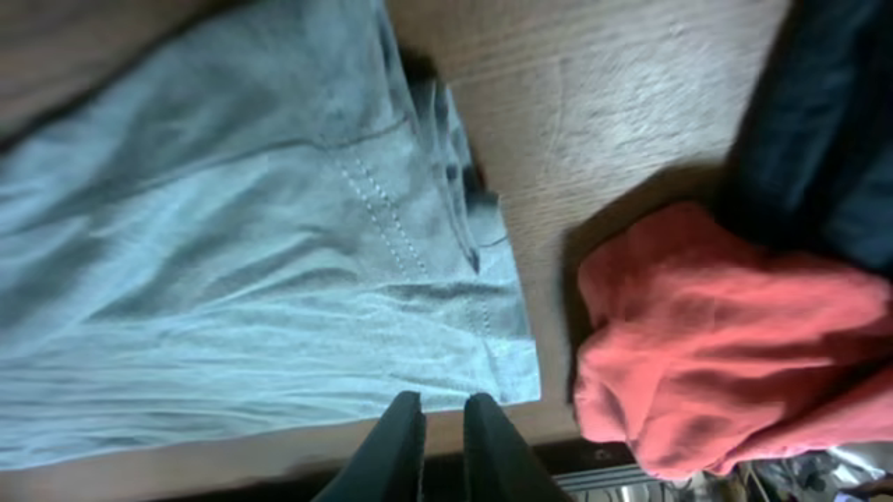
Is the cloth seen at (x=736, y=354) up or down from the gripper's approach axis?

down

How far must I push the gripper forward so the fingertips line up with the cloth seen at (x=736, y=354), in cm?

5.4

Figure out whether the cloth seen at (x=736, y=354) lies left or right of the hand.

right

